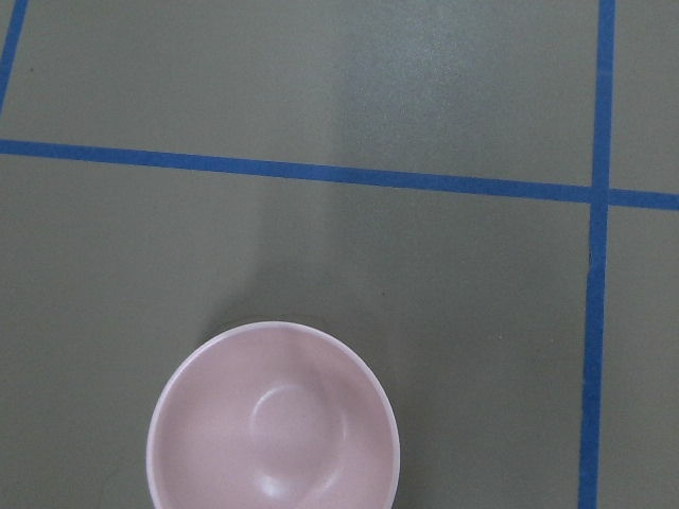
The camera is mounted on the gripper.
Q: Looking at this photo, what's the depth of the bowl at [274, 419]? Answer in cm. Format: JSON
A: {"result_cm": 28}
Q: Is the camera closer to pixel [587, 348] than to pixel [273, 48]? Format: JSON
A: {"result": true}
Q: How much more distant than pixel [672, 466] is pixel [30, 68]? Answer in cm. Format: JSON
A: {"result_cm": 7}
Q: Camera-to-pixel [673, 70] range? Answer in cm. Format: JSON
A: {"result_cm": 30}
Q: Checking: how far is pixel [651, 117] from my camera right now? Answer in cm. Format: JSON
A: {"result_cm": 30}
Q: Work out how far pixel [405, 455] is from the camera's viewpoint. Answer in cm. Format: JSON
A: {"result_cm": 28}
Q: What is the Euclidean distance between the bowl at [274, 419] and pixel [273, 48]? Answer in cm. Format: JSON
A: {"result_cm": 24}
